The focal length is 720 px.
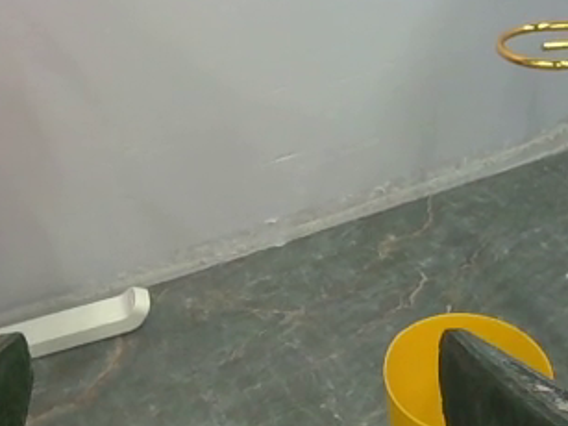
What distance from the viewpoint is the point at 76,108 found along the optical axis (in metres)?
0.582

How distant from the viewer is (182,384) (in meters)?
0.594

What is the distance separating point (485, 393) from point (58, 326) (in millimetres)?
568

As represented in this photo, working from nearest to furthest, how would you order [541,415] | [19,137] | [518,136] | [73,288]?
[541,415], [19,137], [73,288], [518,136]

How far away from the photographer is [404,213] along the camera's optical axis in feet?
2.413

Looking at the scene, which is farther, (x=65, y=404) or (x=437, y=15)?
(x=437, y=15)

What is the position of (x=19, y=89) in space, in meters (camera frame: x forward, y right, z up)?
(0.559, -0.207, 0.096)

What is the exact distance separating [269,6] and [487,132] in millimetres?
288

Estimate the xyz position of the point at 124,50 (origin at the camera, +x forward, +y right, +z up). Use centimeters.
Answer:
(57.1, -12.6, 12.7)

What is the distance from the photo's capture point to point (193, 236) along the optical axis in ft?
2.265

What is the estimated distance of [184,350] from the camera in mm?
622

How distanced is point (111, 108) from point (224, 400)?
25.6 cm

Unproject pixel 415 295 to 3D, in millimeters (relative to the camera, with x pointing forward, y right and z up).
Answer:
(645, 116, -74)

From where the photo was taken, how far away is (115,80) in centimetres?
58.1

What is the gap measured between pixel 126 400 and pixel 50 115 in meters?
0.241

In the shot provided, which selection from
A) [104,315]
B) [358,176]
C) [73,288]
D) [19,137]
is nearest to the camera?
[19,137]

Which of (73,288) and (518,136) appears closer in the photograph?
(73,288)

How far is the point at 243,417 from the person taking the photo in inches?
22.08

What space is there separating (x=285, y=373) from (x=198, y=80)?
25.3 centimetres

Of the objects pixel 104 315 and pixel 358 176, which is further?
pixel 358 176

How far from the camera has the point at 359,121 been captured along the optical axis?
68.7 centimetres

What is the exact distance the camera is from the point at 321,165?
27.52 inches

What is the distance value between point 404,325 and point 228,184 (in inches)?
8.00
